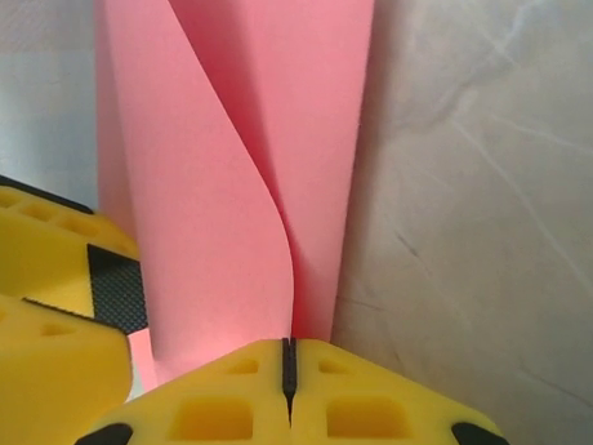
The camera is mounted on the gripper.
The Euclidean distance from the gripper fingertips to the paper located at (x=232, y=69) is 5.7 cm.
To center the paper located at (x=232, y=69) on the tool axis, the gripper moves 1.1 cm to the left and 4.8 cm up.
